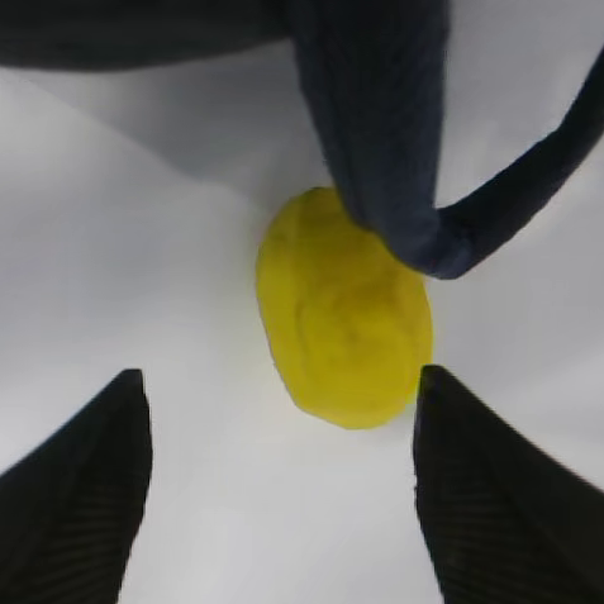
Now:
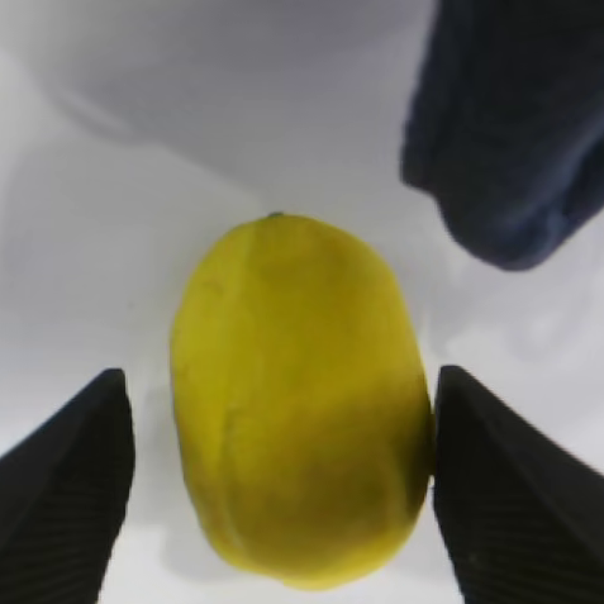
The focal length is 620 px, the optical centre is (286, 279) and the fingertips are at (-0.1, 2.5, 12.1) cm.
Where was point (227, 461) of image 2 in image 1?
[298, 335]
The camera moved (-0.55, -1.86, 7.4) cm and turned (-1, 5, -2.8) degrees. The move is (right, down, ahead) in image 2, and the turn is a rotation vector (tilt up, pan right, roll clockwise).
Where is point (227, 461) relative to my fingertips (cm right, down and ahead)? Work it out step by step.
Same point in image 1: (298, 335)
Lens distortion: small
Without the rotation = (298, 335) rotated by (1, -5, 2.8) degrees = (241, 323)
Disparity in y = 323 - 461 = -138 px
Pixels from centre = 323 - 279 = 44 px
Depth = (focal length * move down - pixels from centre * move ahead) / disparity = (620 * (-1.86) - 44 * 7.4) / (-138) = (-1153.2 - 325.6) / (-138) = -1478.8 / (-138) = 10.7 cm
Right of the camera = (x - centre x) * depth / focal length = (227 - 286) * 10.7 / 620 = -1.0 cm
Down from the camera = (y - centre y) * depth / focal length = (461 - 279) * 10.7 / 620 = 3.1 cm
From the fingertips = (right, down, depth) - fingertips = (-1.0, 3.1, 10.7) - (-0.1, 2.5, 12.1) = (-0.9, 0.6, -1.4) cm
Would closing now pinch that exact spot? yes
